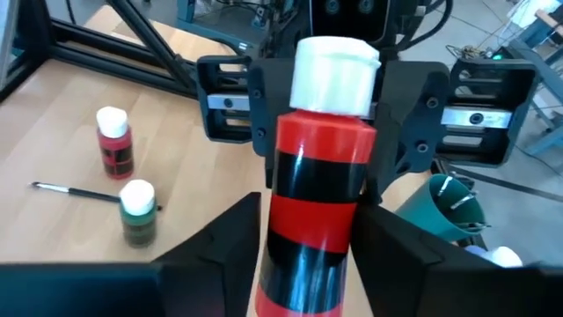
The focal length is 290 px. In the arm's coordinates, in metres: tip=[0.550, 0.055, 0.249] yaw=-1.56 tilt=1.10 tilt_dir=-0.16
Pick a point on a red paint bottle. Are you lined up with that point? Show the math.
Red paint bottle: at (114, 129)
Spot straight below the gripper: (307, 205)
Offset right in the image ~ -0.139 m
Offset up in the image ~ 0.159 m
Image right, in the arm's axes = (cos(yaw), sin(yaw)) = (cos(-1.56), sin(-1.56)) = (0.011, -1.000)
Image up, in the arm's axes = (-sin(yaw), cos(yaw)) = (1.000, 0.011)
Move = offset right * image right + offset up * image up = -0.139 * (0.011, -1.000) + 0.159 * (1.000, 0.011) = (0.157, 0.141) m
Goal = tip + move = (0.550, 0.055) + (0.157, 0.141) = (0.707, 0.196) m
Distance to move = sqrt(0.157**2 + 0.141**2) = 0.211 m
Lined up (within 0.02 m)? 0.211 >= 0.02, so no
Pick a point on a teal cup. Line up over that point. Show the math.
Teal cup: at (427, 211)
Spot straight below the gripper: (307, 205)
Offset right in the image ~ 0.234 m
Offset up in the image ~ 0.122 m (measured parallel to the ground, though from here the point appears below the landing spot)
Image right, in the arm's axes = (cos(yaw), sin(yaw)) = (cos(-1.56), sin(-1.56)) = (0.011, -1.000)
Image up, in the arm's axes = (-sin(yaw), cos(yaw)) = (1.000, 0.011)
Move = offset right * image right + offset up * image up = 0.234 * (0.011, -1.000) + 0.122 * (1.000, 0.011) = (0.125, -0.233) m
Goal = tip + move = (0.550, 0.055) + (0.125, -0.233) = (0.675, -0.178) m
Distance to move = sqrt(0.125**2 + (-0.233)**2) = 0.264 m
Lined up before moving (within 0.02 m)? 0.264 >= 0.02, so no
